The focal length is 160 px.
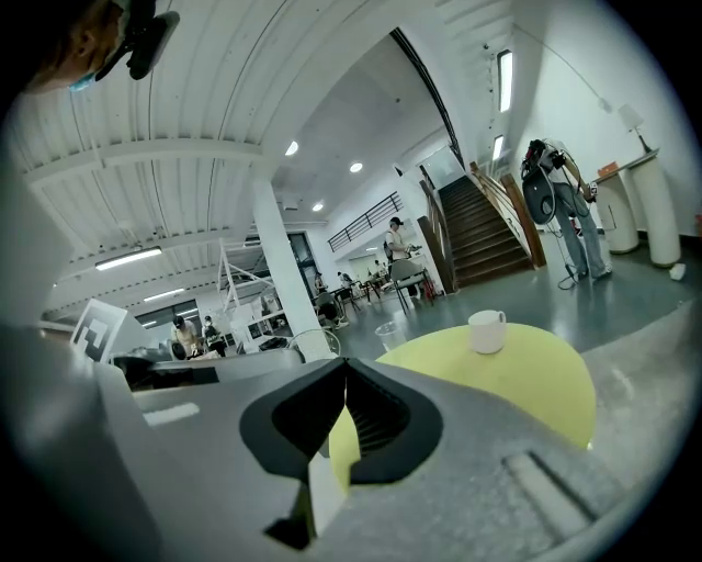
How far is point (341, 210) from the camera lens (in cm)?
764.8

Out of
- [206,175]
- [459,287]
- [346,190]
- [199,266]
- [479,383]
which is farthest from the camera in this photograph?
[346,190]

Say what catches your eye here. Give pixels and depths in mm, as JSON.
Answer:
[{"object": "white mug", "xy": [485, 330], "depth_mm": 322}]

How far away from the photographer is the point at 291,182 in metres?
5.91

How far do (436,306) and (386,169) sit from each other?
21.756 feet

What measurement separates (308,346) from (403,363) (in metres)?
1.45

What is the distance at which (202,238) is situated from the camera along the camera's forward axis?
2.39 m

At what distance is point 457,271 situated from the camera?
2.47m

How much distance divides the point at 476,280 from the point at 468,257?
1.725 ft

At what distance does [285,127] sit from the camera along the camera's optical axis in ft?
4.03

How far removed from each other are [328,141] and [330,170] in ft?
4.93

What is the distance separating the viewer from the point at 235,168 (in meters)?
1.62

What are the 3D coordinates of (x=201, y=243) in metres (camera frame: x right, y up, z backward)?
(-2.615, 0.616, -2.370)

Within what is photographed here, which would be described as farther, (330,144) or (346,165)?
(346,165)

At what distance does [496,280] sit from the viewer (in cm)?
184.8

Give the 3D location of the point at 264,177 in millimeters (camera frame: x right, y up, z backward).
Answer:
(-1008, 1230, -1729)

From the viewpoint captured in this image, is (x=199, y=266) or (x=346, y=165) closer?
(x=199, y=266)

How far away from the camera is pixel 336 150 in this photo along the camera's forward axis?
16.724 ft
